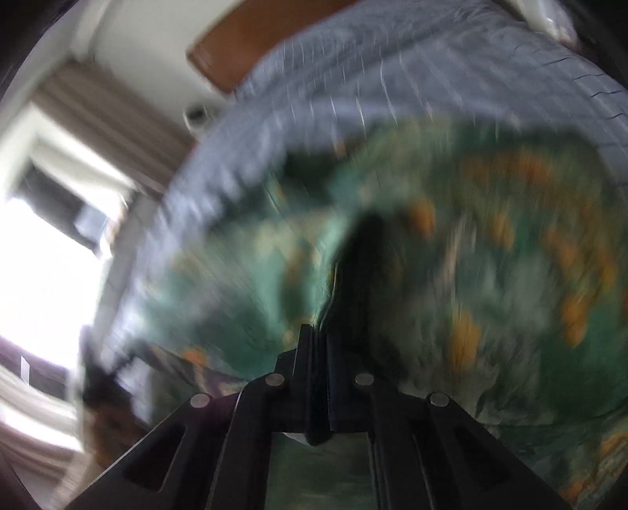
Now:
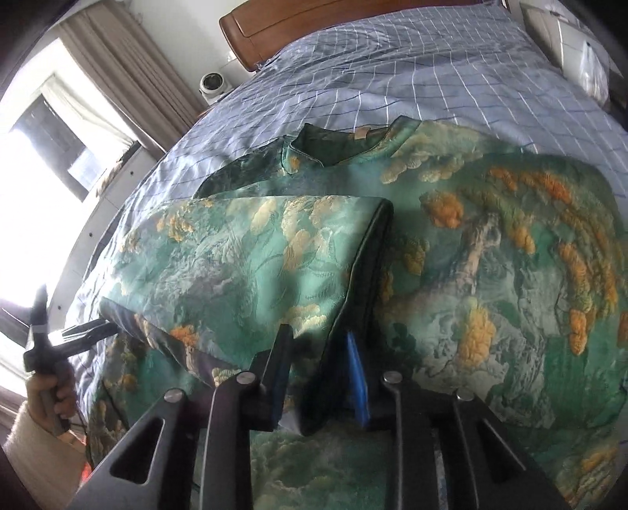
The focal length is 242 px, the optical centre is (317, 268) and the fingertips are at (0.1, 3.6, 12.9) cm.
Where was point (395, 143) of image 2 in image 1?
[369, 151]
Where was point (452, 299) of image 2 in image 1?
[431, 306]
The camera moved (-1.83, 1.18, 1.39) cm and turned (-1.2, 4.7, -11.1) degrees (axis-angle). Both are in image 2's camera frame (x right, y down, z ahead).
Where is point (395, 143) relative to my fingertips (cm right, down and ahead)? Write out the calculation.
Same point in image 1: (369, 151)
Lens distortion: too large to triangulate
Depth by eye ≈ 19.4 cm
Right of the camera ≈ 7.3 cm
Down from the camera ≈ -11.6 cm
From the fingertips = (right, down, depth) − fingertips = (7.3, -11.6, 19.4) − (0.1, 3.6, 12.9) = (7.2, -15.2, 6.5) cm
Would closing now pinch that exact spot? no
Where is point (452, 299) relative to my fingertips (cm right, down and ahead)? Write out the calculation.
Same point in image 1: (431, 306)
Lens distortion: too large to triangulate
Depth by eye ≈ 11.1 cm
Right of the camera ≈ 7.1 cm
Down from the camera ≈ 1.6 cm
From the fingertips = (right, down, depth) − fingertips = (7.1, 1.6, 11.1) − (0.1, 3.6, 12.9) = (7.0, -2.0, -1.8) cm
Would closing now pinch that exact spot? no
